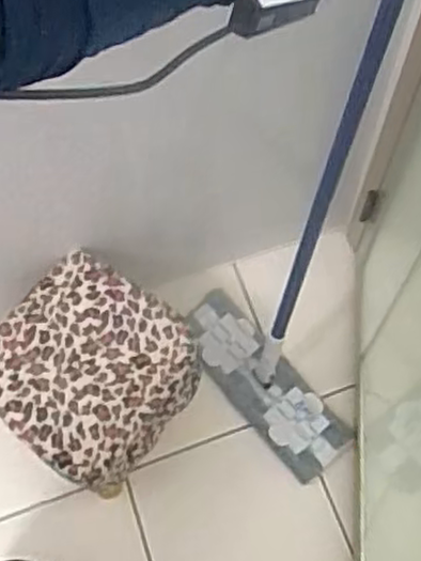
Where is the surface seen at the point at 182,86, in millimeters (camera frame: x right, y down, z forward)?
(-46, -322, 1199)

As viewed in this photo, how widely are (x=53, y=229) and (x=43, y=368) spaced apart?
0.374m

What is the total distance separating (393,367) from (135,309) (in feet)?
1.556

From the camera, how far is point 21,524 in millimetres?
1306

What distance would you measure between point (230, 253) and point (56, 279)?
0.394m

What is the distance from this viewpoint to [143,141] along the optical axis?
1.301m

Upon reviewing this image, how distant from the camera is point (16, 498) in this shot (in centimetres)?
131.1

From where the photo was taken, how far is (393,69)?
95.9 cm

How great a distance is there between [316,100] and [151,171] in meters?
0.333

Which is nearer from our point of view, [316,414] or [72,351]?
[72,351]

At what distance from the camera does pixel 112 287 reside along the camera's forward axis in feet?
3.802

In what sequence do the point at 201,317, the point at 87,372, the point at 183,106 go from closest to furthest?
the point at 87,372
the point at 183,106
the point at 201,317

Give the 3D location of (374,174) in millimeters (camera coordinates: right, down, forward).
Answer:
(260, -168, 1171)

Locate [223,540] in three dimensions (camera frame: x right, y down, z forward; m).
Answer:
(0.021, 0.419, 1.290)

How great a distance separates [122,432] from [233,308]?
0.381m

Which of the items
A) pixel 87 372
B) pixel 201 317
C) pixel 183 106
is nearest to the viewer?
pixel 87 372

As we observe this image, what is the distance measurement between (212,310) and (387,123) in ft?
1.644

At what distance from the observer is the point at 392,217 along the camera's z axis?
1223mm

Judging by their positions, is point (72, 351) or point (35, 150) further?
point (35, 150)

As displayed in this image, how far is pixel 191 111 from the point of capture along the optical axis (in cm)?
124.7

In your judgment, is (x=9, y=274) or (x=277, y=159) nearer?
(x=277, y=159)

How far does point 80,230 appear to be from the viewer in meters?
1.437

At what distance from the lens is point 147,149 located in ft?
4.313
